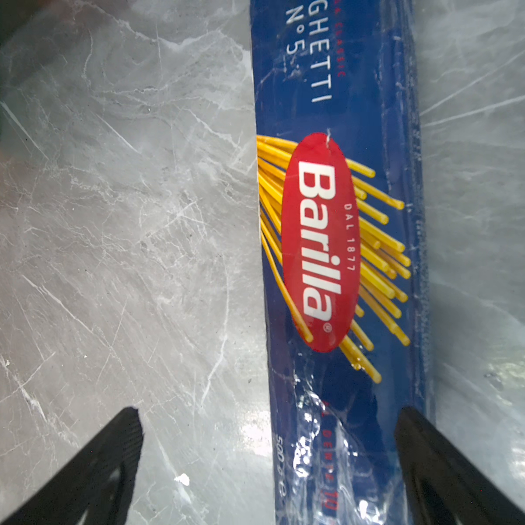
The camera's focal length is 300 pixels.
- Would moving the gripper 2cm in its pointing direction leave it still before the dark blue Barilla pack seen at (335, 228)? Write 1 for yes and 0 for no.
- 1
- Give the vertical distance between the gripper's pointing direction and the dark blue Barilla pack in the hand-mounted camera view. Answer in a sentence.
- It's 4.3cm up.
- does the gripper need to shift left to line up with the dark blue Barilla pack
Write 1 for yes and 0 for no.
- 0
